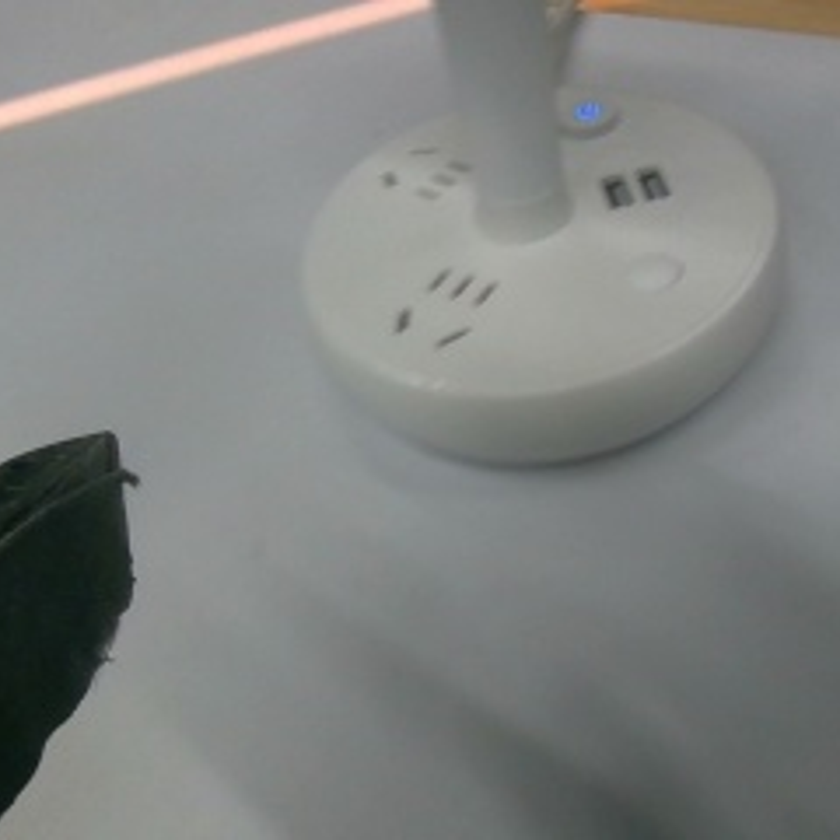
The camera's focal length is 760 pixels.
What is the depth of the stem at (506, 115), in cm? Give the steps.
Physical size ≈ 1.9 cm
Edges: (465, 124), (554, 106)
Apparent size = √((554 - 465)² + (124 - 106)²) = 91 px
Depth = focal length × physical size / apparent size = 760 × 1.9 / 91 = 15.9 cm
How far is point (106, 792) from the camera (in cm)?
15.0
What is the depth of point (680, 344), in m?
0.153
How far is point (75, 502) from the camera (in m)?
0.075
